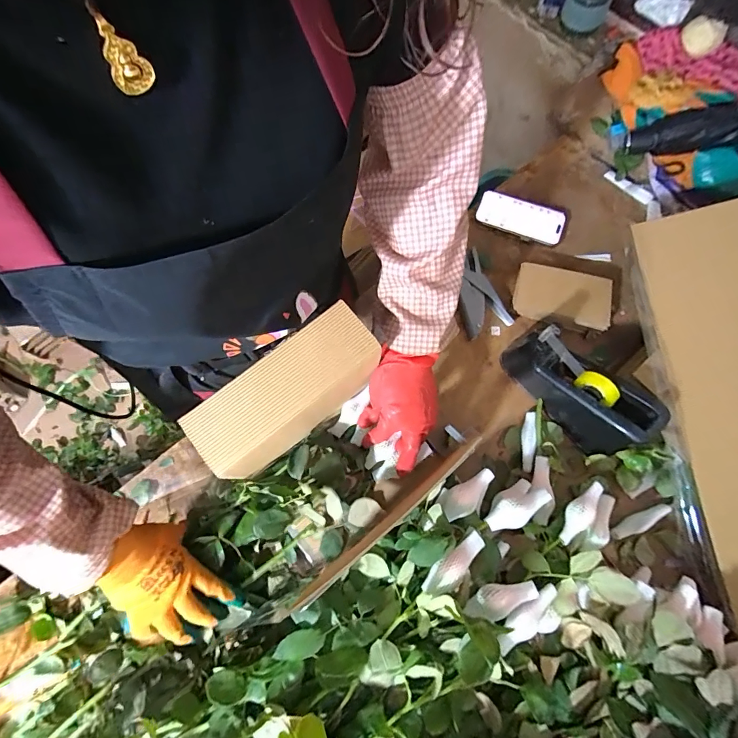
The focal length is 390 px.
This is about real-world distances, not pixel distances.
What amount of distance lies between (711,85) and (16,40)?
872mm

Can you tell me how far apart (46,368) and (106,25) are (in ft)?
5.728

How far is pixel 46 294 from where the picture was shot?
20.1 centimetres

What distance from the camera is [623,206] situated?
0.658 metres

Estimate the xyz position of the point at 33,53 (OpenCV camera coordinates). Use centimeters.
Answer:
(-12.8, -12.0, 14.8)

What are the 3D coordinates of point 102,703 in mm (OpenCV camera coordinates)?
(-322, 404, 464)

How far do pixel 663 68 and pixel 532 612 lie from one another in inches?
32.95

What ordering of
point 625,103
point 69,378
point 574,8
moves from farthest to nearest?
point 69,378, point 574,8, point 625,103

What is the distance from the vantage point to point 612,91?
0.673 metres

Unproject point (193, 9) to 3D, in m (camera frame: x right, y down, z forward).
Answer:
(-0.076, -0.156, 0.169)

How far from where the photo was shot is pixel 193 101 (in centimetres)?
18.8

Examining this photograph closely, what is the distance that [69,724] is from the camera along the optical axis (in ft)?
1.512

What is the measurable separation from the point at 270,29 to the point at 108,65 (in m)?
0.077

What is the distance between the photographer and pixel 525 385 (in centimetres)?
58.7

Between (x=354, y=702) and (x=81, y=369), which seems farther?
(x=81, y=369)

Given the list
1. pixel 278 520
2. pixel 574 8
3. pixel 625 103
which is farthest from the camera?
pixel 574 8

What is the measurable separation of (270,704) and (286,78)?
498 millimetres

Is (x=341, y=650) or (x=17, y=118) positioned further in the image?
(x=341, y=650)

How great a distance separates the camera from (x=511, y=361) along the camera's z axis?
543 millimetres

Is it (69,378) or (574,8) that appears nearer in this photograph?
(574,8)

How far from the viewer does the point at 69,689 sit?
1.513ft

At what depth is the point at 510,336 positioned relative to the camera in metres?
0.625

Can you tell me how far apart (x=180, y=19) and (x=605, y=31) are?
0.883 metres
